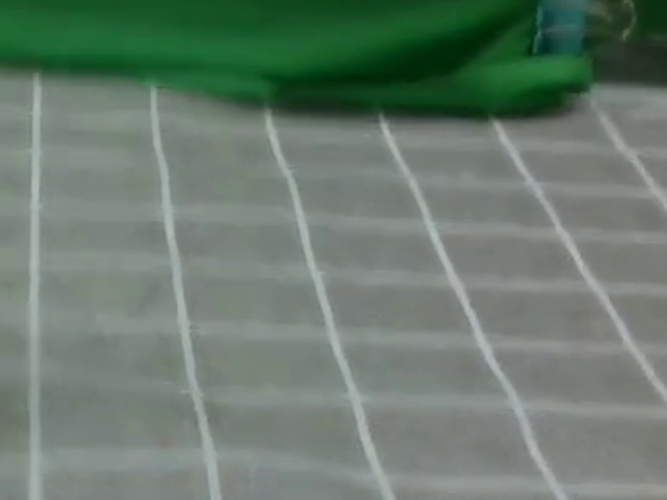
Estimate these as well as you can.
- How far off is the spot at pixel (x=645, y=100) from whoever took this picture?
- 0.732 metres
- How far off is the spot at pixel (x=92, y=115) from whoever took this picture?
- 0.624 metres
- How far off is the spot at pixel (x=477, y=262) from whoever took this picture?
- 0.559 metres
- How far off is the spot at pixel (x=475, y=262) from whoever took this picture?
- 0.559 metres
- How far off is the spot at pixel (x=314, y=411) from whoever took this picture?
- 0.456 metres
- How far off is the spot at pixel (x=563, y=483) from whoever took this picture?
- 0.444 metres
